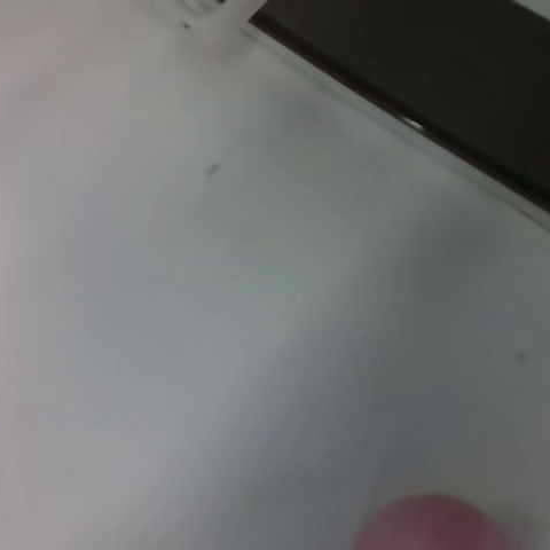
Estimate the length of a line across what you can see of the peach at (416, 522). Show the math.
Actual span: about 3.9 cm
Endpoints: (368, 522), (494, 522)
Apparent span = 494 - 368 = 126 px
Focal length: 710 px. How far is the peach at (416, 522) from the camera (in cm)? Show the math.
Depth = focal length * actual span / apparent span = 710 * 3.9 / 126 = 22.0 cm
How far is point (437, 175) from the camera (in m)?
0.25
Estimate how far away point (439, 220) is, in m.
0.25
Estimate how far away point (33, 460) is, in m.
0.25
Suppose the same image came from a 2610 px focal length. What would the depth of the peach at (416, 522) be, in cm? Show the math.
Depth = focal length * actual span / apparent span = 2610 * 3.9 / 126 = 80.8 cm
